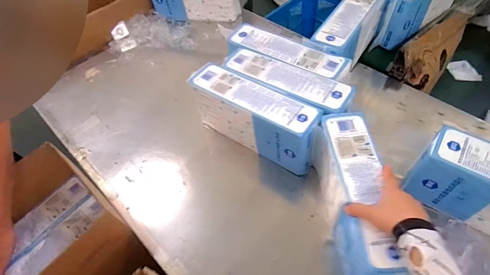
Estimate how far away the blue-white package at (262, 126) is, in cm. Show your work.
Edges: (188, 82), (313, 137)
Physical size ~ 33.1 cm
Size in pixels = sqrt((313 - 188)**2 + (137 - 82)**2) = 137 px
Focal length ~ 300 px
Distance = focal length * physical size / size in pixels = 300 * 33.1 / 137 = 72.5 cm
